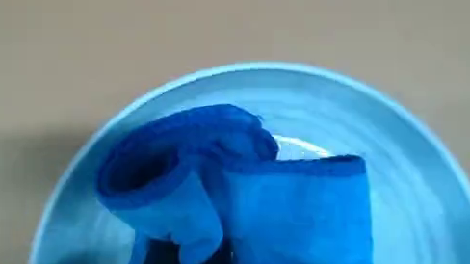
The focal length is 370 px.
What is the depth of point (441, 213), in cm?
16.5
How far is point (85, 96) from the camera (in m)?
0.181
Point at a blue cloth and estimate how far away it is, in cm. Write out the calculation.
Location: (195, 177)
Edges: (99, 173), (371, 237)
Span in the image = √((371 - 99)² + (237 - 173)²) = 279 px
Real span ≈ 10.2 cm
Distance = focal length × real span / span in the image = 370 × 10.2 / 279 = 13.5 cm
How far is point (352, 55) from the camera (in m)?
0.185
